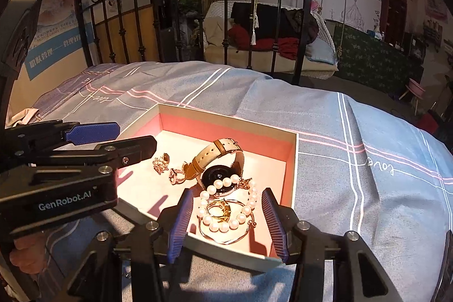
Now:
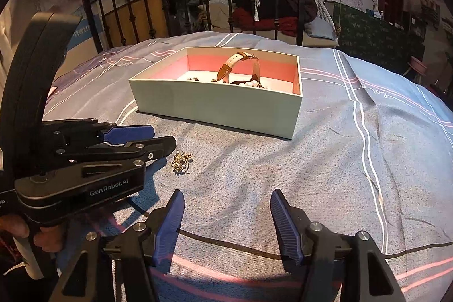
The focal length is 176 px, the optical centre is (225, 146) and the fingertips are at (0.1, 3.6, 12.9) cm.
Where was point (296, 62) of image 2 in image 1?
[294, 139]
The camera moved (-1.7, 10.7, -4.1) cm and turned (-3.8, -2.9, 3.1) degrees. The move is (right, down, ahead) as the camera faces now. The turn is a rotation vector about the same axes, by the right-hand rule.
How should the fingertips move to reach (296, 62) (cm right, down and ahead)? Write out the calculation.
In image 1: (294, 139)
Lens distortion: too large to triangulate
Estimated depth ≈ 22.4 cm
Right of the camera ≈ 10.5 cm
Down from the camera ≈ -12.5 cm
From the fingertips = (right, down, depth) - fingertips = (10.5, -12.5, 22.4) - (0.1, 3.6, 12.9) = (10.4, -16.1, 9.5) cm
Between the fingers? no
